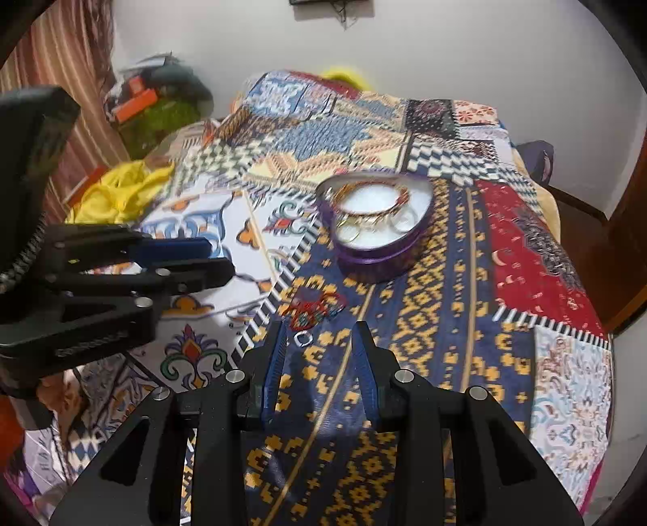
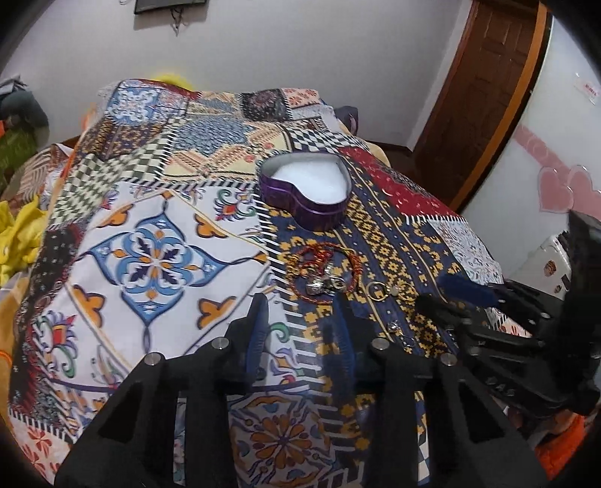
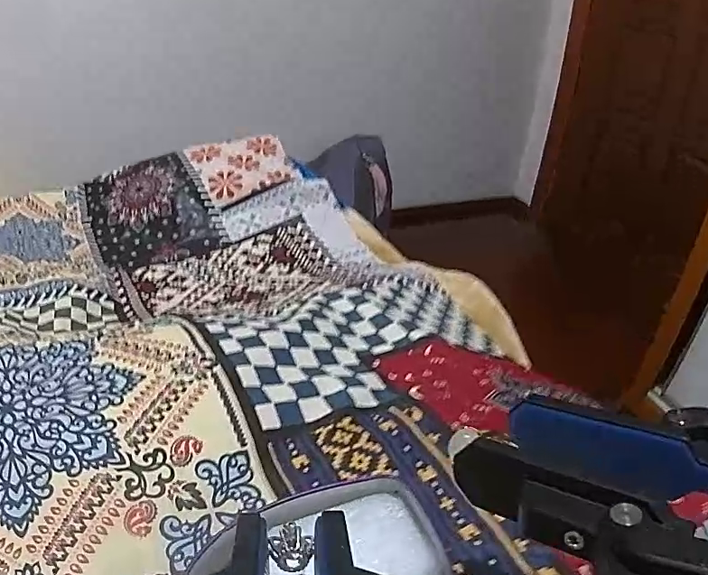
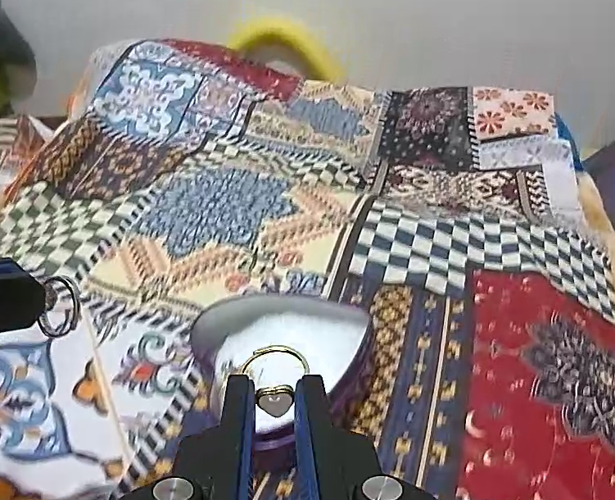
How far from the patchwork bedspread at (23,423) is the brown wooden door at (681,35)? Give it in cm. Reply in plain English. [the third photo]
194.0 cm

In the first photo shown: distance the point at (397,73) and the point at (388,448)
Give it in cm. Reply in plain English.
About 143.4 cm.

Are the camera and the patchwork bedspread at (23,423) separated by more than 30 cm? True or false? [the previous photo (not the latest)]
false

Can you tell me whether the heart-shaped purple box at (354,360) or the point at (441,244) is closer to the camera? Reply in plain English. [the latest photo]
the heart-shaped purple box at (354,360)

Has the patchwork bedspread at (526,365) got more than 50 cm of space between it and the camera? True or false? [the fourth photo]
false

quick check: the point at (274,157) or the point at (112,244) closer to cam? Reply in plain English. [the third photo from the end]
Looks like the point at (112,244).

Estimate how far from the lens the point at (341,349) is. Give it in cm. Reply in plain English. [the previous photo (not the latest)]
Approximately 34.7 cm.

